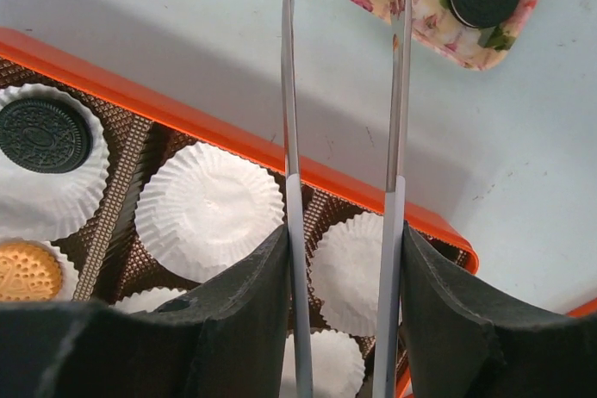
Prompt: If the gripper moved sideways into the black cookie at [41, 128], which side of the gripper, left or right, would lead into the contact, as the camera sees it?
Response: Left.

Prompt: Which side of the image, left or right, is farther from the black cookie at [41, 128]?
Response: Right.

